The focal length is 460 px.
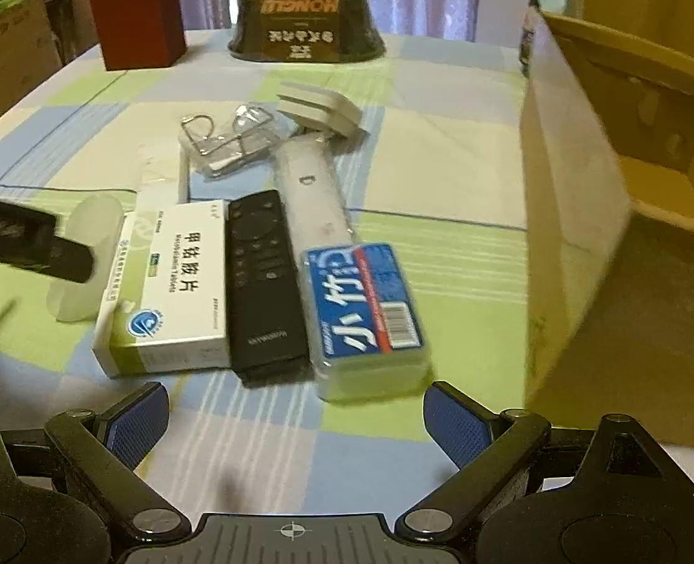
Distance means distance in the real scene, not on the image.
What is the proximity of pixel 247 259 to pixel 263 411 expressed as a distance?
0.10 metres

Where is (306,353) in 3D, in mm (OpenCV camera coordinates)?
(-19, 34, 220)

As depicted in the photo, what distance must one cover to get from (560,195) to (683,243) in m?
0.10

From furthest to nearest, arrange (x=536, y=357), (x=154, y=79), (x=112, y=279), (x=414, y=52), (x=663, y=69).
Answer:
1. (x=414, y=52)
2. (x=154, y=79)
3. (x=663, y=69)
4. (x=112, y=279)
5. (x=536, y=357)

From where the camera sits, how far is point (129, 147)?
0.40m

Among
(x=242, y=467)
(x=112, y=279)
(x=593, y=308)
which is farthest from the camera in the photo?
(x=112, y=279)

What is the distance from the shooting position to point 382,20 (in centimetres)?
135.7

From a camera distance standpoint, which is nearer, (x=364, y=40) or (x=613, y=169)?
(x=613, y=169)

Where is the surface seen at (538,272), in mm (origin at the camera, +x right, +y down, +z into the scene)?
(112, -5, 254)

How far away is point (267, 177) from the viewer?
357mm

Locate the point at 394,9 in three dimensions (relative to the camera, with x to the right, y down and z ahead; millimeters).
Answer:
(176, -881, 1325)

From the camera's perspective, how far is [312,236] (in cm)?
29.0

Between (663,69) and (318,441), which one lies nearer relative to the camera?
(318,441)

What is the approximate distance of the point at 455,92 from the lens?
0.49 meters

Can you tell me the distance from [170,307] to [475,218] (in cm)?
22.0

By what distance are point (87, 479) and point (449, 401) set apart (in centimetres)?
9.4

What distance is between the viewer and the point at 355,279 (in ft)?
0.78

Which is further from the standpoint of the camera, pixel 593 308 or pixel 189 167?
pixel 189 167

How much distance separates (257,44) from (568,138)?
450 mm

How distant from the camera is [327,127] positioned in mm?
365

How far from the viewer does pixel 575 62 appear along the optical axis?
365 mm

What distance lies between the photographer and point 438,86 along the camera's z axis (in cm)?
49.8

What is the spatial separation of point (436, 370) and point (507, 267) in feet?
0.33
